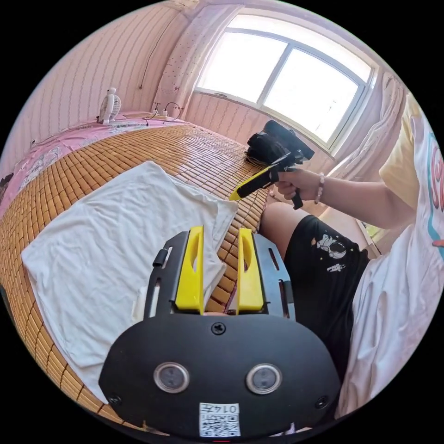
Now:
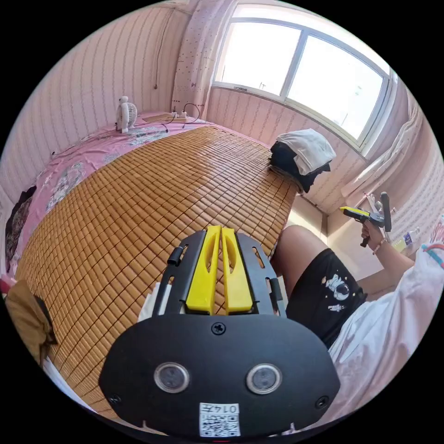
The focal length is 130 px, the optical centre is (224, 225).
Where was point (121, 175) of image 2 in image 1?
[98, 153]
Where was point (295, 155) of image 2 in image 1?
[272, 144]
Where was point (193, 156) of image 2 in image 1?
[173, 143]
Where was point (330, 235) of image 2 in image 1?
hidden
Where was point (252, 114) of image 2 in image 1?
[229, 118]
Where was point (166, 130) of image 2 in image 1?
[147, 124]
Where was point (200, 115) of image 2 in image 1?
[179, 116]
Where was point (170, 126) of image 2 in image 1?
[151, 122]
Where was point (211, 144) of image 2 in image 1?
[190, 137]
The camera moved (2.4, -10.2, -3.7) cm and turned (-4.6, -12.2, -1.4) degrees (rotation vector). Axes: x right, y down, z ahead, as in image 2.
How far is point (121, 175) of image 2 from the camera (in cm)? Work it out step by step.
Same point in image 1: (98, 153)
Lens distortion: too large to triangulate
Depth: about 40.6 cm
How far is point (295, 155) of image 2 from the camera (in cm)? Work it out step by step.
Same point in image 1: (272, 144)
Lens distortion: too large to triangulate
Depth: about 47.0 cm
